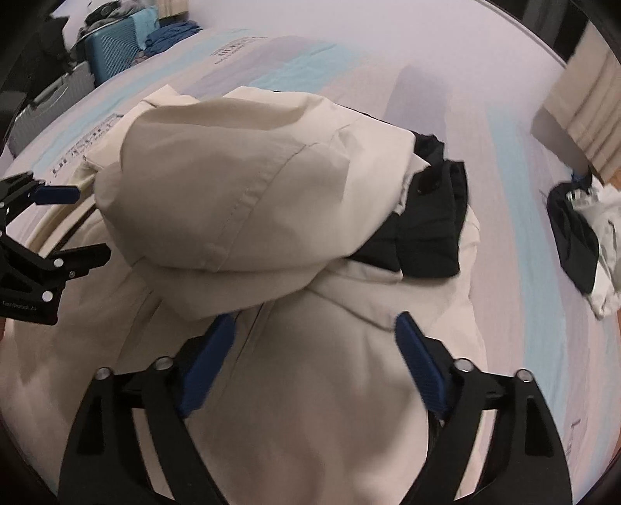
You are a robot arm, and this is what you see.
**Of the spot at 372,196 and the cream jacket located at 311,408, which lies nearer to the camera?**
the cream jacket located at 311,408

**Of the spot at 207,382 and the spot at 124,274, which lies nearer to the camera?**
the spot at 207,382

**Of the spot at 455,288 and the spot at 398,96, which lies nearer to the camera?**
the spot at 455,288

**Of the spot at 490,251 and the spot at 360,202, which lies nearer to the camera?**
the spot at 360,202

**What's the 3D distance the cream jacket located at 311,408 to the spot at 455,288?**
164 millimeters

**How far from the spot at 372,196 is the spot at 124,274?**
235 millimeters

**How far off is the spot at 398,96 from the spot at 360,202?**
464 millimeters

